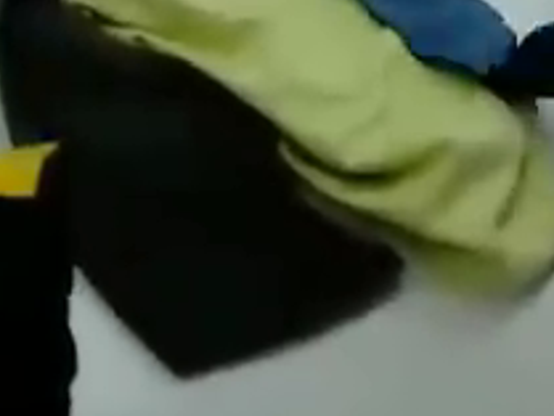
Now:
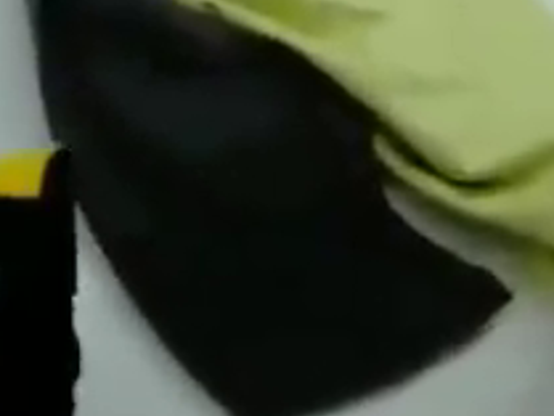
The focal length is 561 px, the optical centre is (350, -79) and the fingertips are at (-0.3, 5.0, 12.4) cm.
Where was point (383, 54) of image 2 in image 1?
[282, 72]
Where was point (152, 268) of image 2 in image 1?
[97, 246]
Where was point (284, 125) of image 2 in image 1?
[197, 132]
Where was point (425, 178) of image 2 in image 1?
[315, 173]
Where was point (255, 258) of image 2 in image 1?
[176, 236]
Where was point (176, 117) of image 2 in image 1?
[111, 129]
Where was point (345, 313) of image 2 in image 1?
[252, 281]
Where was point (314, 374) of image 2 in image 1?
[230, 330]
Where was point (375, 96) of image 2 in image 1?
[269, 106]
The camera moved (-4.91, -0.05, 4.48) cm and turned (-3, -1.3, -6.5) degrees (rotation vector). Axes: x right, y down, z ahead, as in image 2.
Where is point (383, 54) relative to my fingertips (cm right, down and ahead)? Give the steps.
Match in image 1: (282, 72)
Lens distortion: small
With the camera's turn undone = (282, 72) rotated by (3, 1.3, 6.5) degrees = (281, 33)
Shift in x = 281 - 383 = -102 px
Pixels from centre = 281 - 350 = -69 px
Depth = (focal length * move right - pixels from centre * move ahead) / shift = (561 * (-4.91) - (-69) * 4.48) / (-102) = (-2754.51 - (-309.12)) / (-102) = -2445.39 / (-102) = 24.0 cm
Right of the camera = (x - centre x) * depth / focal length = (383 - 350) * 24.0 / 561 = 1.4 cm
Down from the camera = (y - centre y) * depth / focal length = (54 - (-79)) * 24.0 / 561 = 5.7 cm
From the fingertips = (right, down, depth) - fingertips = (1.4, 5.7, 24.0) - (-0.3, 5.0, 12.4) = (1.7, 0.7, 11.6) cm
Between the fingers? no
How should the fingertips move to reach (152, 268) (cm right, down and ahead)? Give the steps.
Match in image 1: (97, 246)
Lens distortion: too large to triangulate
Estimated depth ≈ 14.1 cm
Right of the camera ≈ -6.1 cm
Down from the camera ≈ 10.8 cm
From the fingertips = (right, down, depth) - fingertips = (-6.1, 10.8, 14.1) - (-0.3, 5.0, 12.4) = (-5.8, 5.8, 1.7) cm
Between the fingers? no
